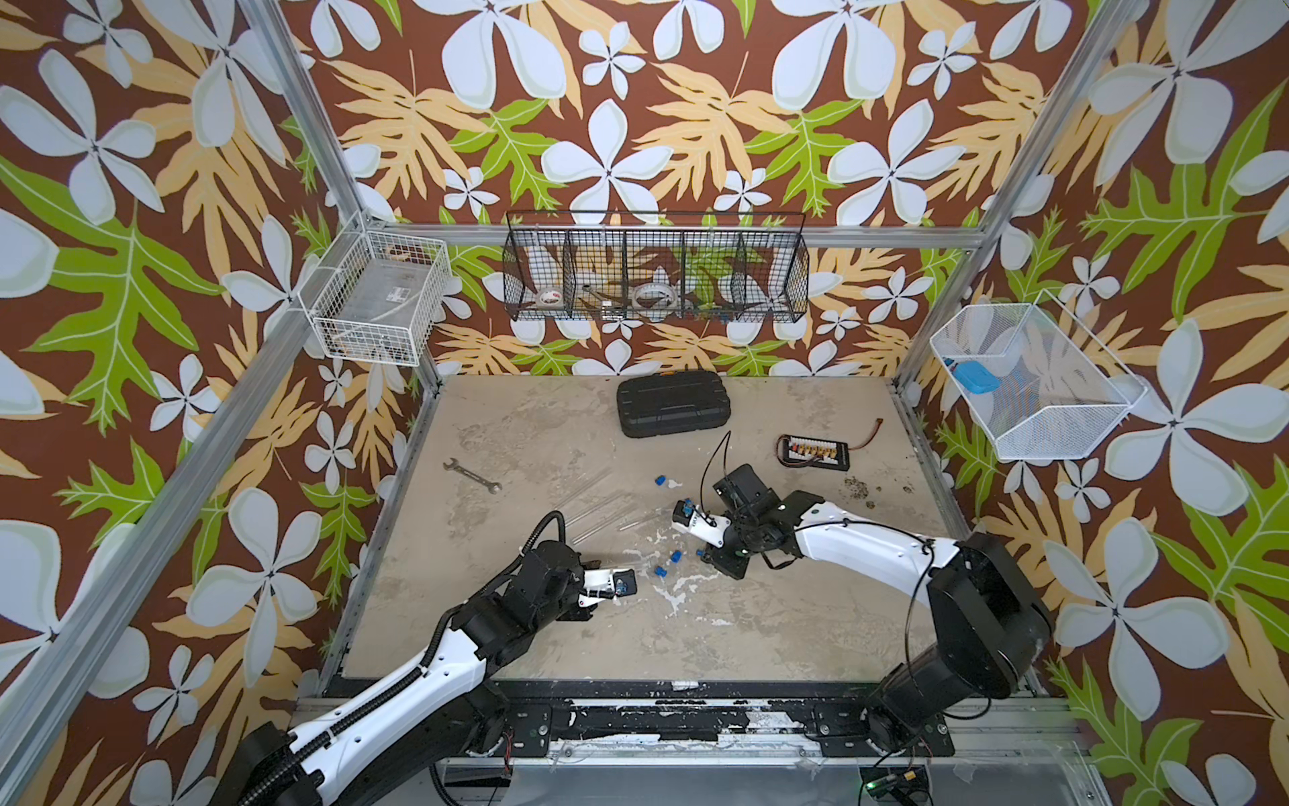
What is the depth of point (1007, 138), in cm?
83.6
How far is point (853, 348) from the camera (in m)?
1.196
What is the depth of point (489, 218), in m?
0.945
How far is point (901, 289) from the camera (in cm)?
107.2
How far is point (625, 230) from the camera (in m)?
0.927
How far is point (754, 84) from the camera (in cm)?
76.3
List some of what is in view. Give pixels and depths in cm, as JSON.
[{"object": "black base rail", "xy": [669, 720], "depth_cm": 76.7}, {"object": "battery charging board with wires", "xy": [793, 449], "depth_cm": 107.9}, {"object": "white wire basket", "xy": [376, 293], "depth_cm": 87.0}, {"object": "black wire basket", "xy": [594, 266], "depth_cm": 101.8}, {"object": "black plastic case", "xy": [664, 402], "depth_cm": 110.2}, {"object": "small steel wrench", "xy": [453, 464], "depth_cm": 107.6}]
